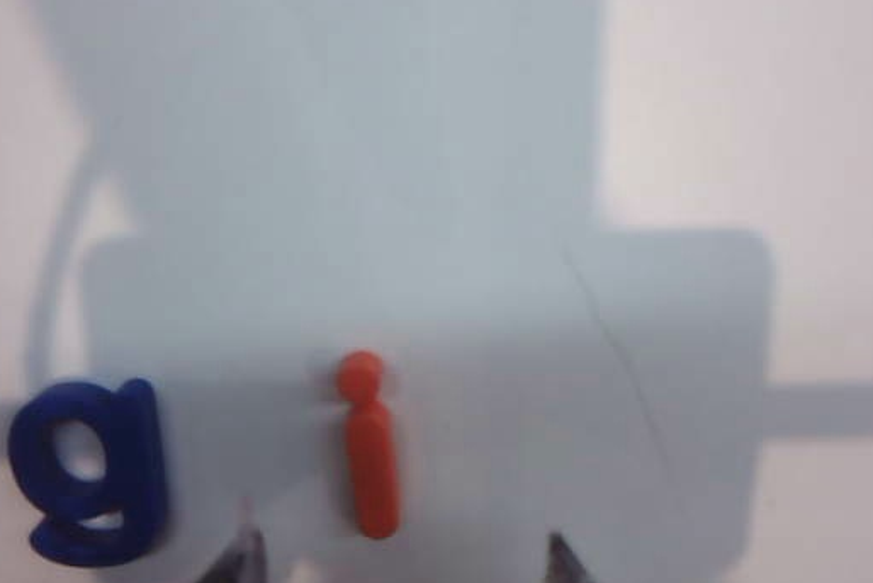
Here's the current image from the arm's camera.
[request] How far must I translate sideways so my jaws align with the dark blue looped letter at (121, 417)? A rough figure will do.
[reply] Left 0.05 m.
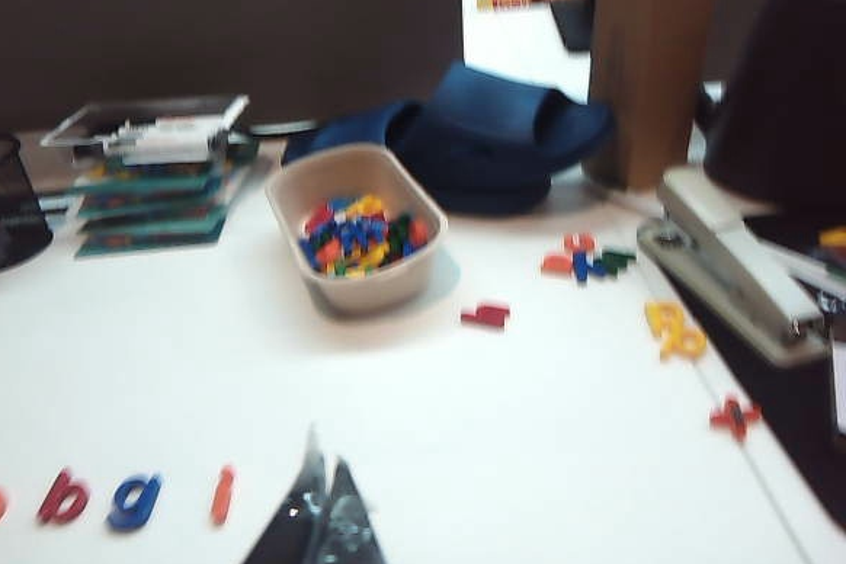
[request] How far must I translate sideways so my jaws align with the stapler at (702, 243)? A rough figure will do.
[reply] Right 0.22 m.
